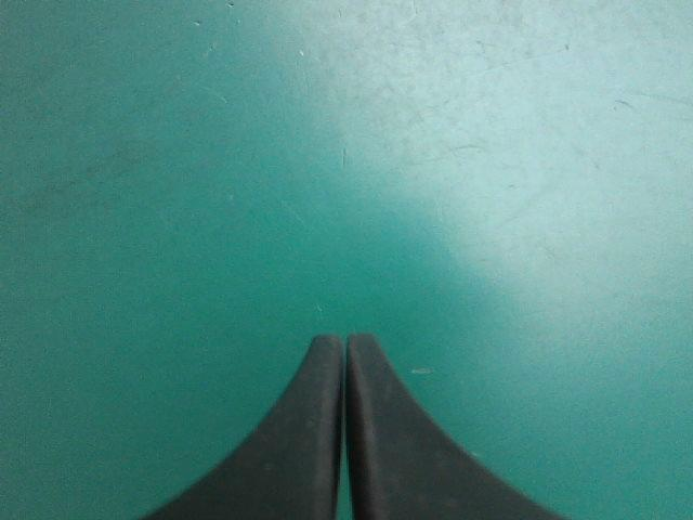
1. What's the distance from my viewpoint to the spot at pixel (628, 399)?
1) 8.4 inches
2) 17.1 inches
1) 8.4 inches
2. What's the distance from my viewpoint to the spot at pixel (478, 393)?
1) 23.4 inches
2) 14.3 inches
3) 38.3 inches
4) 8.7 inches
4) 8.7 inches
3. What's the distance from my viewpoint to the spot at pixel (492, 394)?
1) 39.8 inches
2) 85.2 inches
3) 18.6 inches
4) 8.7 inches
4) 8.7 inches
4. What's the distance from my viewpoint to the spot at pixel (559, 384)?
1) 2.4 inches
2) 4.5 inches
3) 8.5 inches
3) 8.5 inches
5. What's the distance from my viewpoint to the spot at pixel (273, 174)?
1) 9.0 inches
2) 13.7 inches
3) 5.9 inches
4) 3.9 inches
1) 9.0 inches
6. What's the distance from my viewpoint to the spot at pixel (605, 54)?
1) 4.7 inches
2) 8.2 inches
2) 8.2 inches
